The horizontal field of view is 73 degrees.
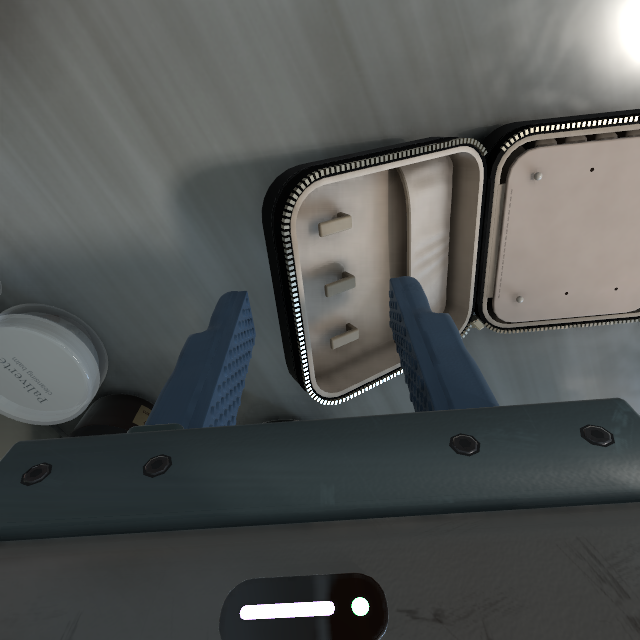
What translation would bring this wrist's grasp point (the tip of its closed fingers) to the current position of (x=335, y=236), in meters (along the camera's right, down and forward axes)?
(0.006, -0.030, 0.014)

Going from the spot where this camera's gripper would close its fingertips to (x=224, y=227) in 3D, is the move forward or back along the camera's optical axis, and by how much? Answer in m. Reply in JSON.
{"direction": "forward", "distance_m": 0.062}

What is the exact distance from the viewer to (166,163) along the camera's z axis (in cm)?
20.9

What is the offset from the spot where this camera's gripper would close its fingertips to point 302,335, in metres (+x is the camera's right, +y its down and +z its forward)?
(-0.007, 0.011, 0.004)

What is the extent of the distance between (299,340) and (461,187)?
0.10 m

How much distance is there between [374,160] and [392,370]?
0.317 feet

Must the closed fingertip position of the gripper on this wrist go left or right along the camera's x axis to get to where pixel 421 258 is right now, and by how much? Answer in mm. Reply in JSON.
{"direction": "right", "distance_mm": 46}

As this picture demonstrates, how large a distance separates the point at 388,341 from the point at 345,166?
99 mm

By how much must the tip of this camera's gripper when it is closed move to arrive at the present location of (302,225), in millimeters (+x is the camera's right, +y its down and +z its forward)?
(-7, -32, 4)

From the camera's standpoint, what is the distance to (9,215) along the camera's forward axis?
8.70 inches

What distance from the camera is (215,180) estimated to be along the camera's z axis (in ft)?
0.70

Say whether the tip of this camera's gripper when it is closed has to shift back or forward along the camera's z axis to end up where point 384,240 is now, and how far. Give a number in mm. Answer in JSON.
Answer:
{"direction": "forward", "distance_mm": 29}

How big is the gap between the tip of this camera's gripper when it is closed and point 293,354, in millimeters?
26

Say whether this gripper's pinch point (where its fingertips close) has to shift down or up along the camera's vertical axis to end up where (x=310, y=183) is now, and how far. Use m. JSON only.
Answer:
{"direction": "up", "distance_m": 0.041}

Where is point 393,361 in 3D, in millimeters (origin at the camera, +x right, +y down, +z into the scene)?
(35, 20, 206)

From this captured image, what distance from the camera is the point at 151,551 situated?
0.06 m

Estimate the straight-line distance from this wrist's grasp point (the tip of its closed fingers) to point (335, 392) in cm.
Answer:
4.5

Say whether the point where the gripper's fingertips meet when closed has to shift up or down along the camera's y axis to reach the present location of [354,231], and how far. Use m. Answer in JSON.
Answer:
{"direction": "up", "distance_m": 0.033}

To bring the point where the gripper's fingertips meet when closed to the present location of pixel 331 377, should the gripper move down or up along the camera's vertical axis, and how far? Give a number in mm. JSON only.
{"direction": "down", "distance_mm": 32}

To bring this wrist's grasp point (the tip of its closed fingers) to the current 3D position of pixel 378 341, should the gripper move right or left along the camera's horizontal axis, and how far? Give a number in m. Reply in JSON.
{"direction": "right", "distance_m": 0.029}
